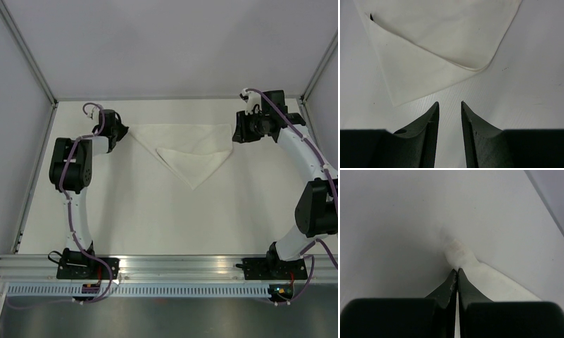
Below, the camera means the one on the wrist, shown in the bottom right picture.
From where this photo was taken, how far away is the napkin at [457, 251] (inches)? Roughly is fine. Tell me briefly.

The napkin at [457, 251] lies at roughly 6 inches from the camera.

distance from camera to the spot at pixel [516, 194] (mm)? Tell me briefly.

In camera coordinates, the spot at pixel [516, 194] has a depth of 199 millimetres.

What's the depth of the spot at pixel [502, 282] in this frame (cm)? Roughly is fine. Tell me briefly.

From the viewpoint of this photo, the spot at pixel [502, 282] is 19 centimetres away.

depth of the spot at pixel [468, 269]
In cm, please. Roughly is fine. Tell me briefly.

The camera is separated from the spot at pixel [468, 269] by 16 centimetres.

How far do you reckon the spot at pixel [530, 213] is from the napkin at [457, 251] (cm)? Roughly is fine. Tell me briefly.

Between the spot at pixel [530, 213] and the napkin at [457, 251], the distance is 14 centimetres.

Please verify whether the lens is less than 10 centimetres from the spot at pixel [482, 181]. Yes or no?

no

